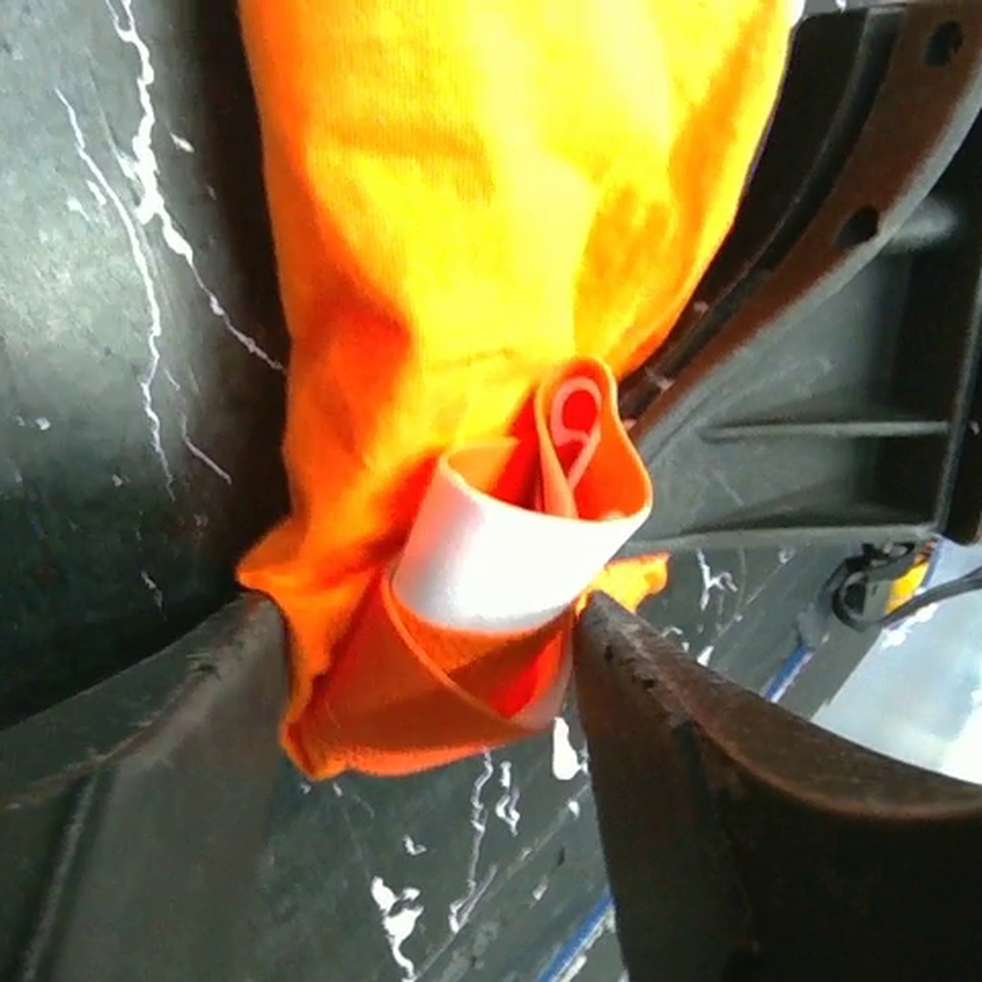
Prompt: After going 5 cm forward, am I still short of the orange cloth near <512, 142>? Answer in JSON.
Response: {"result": false}

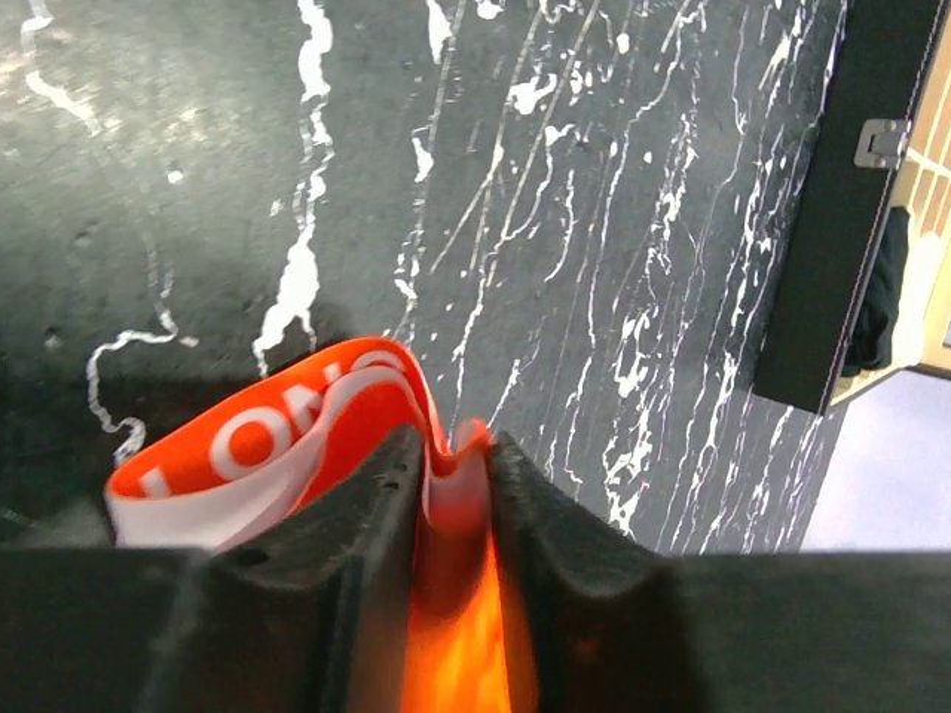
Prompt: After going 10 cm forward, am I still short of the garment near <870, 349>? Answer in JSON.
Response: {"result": true}

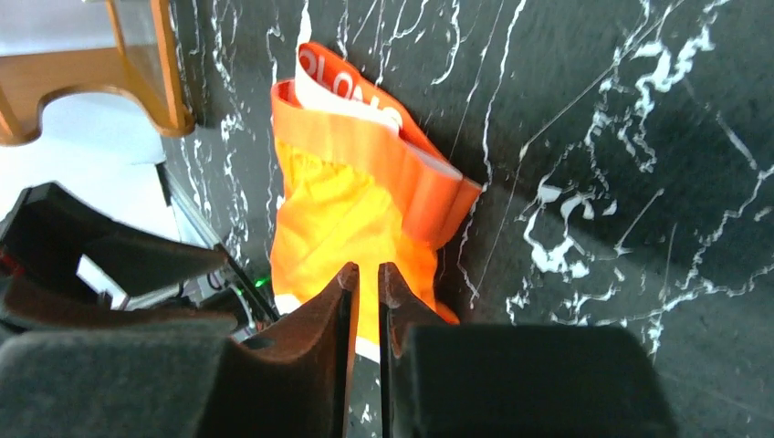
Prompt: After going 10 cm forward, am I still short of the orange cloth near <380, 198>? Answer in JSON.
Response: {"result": false}

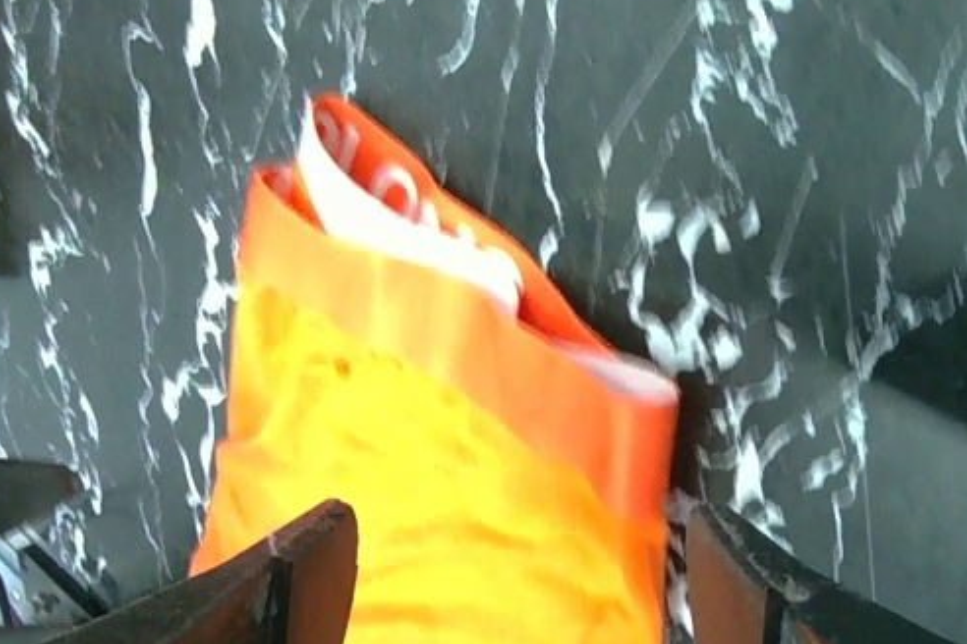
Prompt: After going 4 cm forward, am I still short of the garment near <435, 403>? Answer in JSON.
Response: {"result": true}

